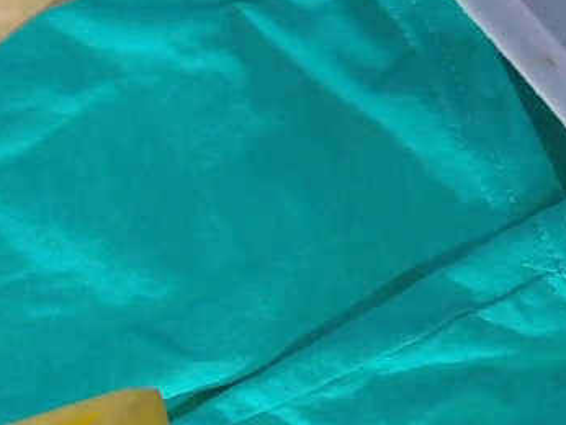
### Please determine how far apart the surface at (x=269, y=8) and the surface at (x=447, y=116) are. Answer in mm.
The straight-line distance between the surface at (x=269, y=8) and the surface at (x=447, y=116) is 62 mm.

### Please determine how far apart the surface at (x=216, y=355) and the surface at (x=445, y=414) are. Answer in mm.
The straight-line distance between the surface at (x=216, y=355) and the surface at (x=445, y=414) is 69 mm.

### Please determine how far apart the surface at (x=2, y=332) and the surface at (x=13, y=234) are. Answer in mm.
The straight-line distance between the surface at (x=2, y=332) and the surface at (x=13, y=234) is 33 mm.

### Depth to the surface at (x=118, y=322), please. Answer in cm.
Looking through the camera, the surface at (x=118, y=322) is about 21.2 cm away.

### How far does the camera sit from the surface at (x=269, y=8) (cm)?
The surface at (x=269, y=8) has a depth from the camera of 18.5 cm.

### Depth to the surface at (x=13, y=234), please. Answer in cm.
In this image, the depth of the surface at (x=13, y=234) is roughly 23.3 cm.

